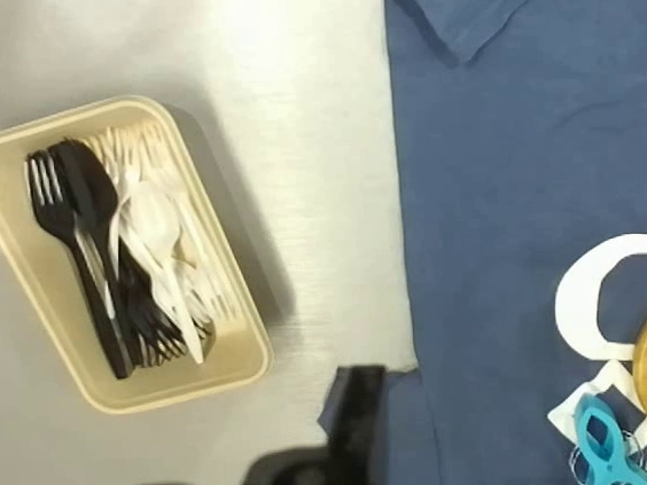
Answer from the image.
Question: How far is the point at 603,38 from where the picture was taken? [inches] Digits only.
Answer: 21.0

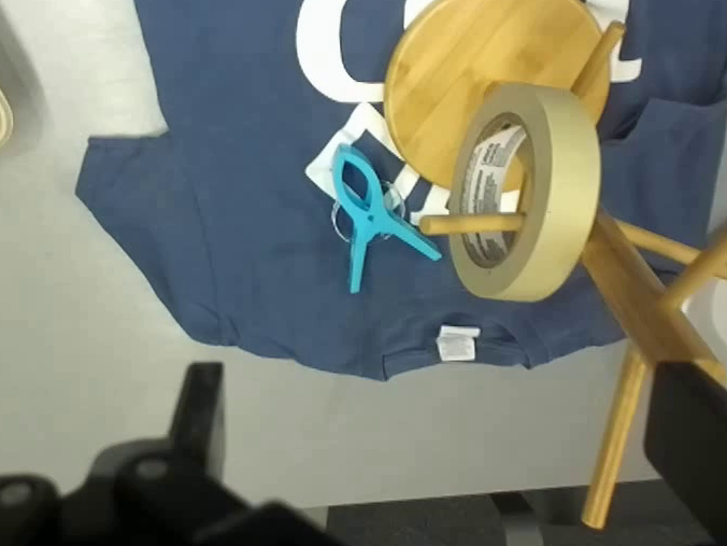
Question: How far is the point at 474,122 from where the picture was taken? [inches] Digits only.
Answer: 17.8

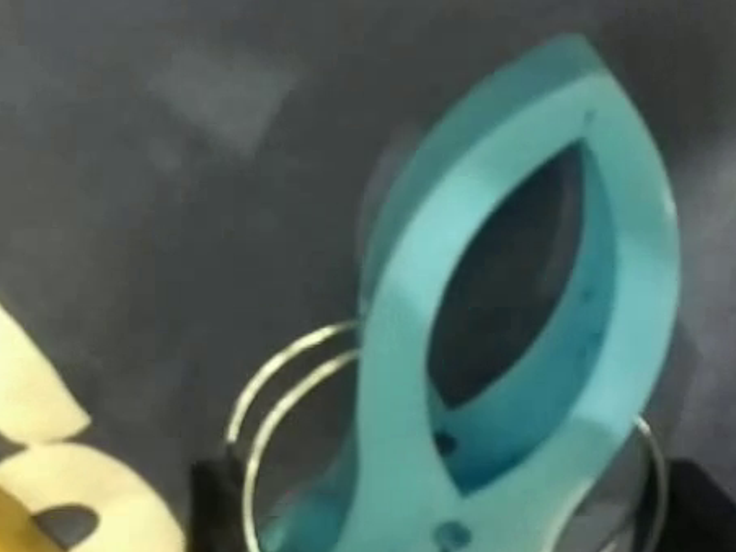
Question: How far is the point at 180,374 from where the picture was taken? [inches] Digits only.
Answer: 7.3

